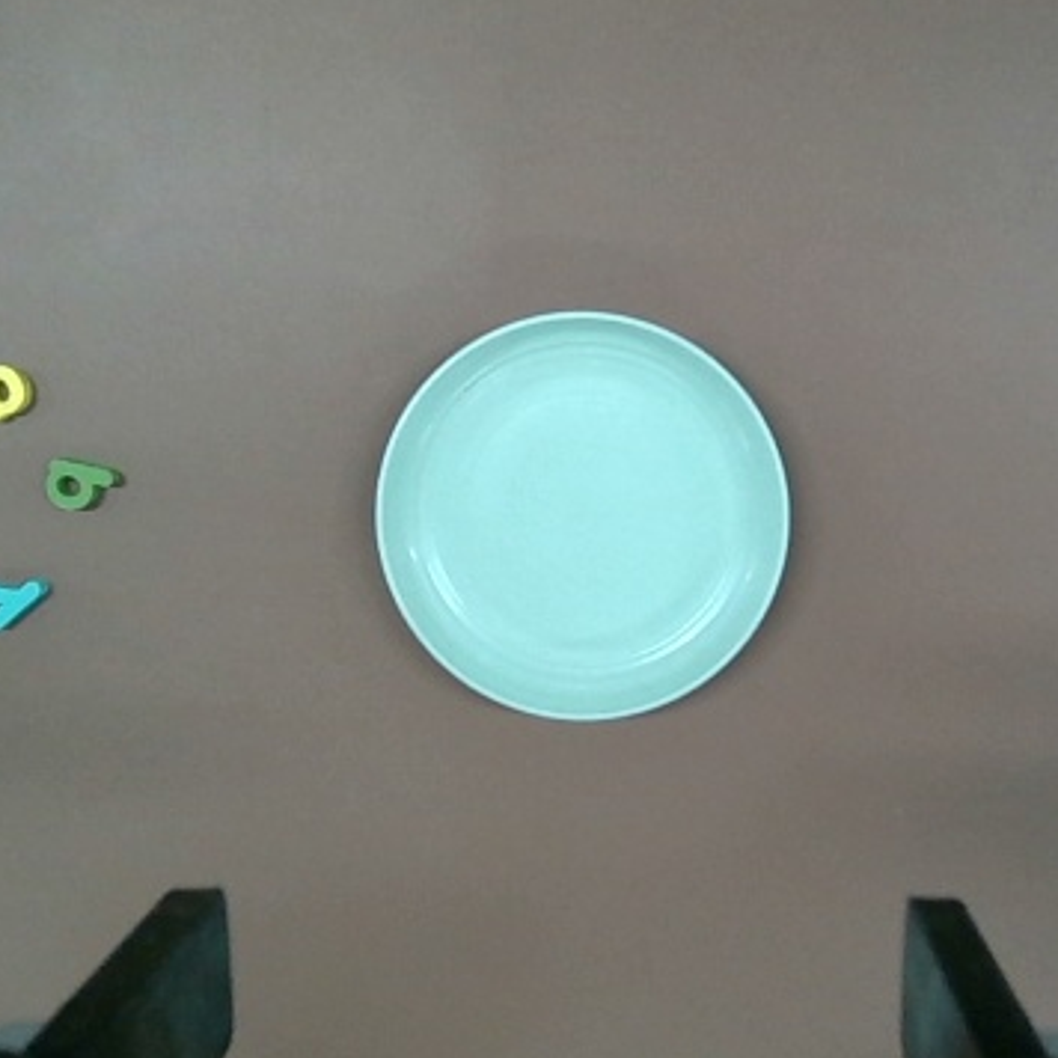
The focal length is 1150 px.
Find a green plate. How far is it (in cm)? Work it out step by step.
Pixel: (583, 515)
Edge pixels: (375, 517), (792, 517)
Size in the image = 792 − 375 = 417 px
Physical size ≈ 20.1 cm
Depth = focal length × physical size ÷ size in the image = 1150 × 20.1 ÷ 417 = 55.4 cm
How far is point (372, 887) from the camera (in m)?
0.607
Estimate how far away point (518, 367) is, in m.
0.561
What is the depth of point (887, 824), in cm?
60.0
